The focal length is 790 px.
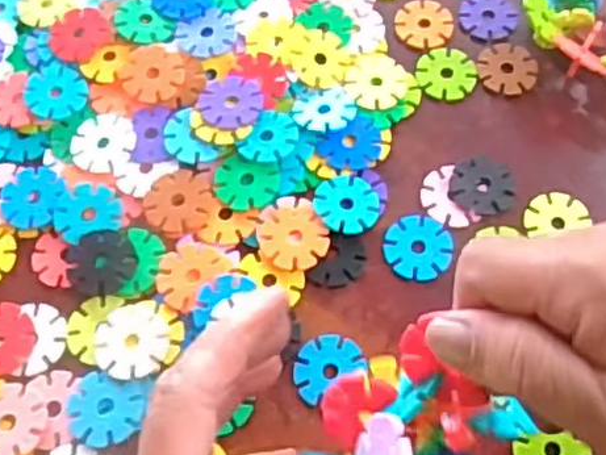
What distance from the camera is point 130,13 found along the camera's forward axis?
16.40 inches

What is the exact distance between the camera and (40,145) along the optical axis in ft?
1.321

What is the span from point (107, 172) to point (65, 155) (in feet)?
0.082

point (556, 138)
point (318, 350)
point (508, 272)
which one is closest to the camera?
point (508, 272)

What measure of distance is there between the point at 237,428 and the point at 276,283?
6.6 cm

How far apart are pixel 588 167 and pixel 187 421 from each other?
0.247m

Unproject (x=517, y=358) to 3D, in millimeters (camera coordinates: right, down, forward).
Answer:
(55, 33, 205)

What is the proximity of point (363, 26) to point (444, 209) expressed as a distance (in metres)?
0.114

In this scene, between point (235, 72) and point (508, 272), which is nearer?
point (508, 272)

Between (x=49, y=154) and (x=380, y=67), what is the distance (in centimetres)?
17.4

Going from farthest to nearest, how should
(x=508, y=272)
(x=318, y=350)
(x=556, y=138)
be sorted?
(x=556, y=138) > (x=318, y=350) > (x=508, y=272)

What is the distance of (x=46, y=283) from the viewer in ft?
1.233

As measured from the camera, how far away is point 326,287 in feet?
1.211

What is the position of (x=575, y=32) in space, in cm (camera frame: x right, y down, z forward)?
(14.1, -10.1, 39.5)

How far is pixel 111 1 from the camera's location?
42.4cm

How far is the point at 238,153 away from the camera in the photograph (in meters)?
0.386

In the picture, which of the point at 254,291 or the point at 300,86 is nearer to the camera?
the point at 254,291

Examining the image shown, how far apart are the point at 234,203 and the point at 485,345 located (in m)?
0.193

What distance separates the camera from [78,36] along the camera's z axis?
41.3 cm

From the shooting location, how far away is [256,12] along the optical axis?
0.418 metres

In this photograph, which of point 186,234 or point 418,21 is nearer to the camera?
point 186,234

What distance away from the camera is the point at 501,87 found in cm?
40.4

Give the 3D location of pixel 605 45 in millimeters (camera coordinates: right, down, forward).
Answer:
(155, -93, 392)
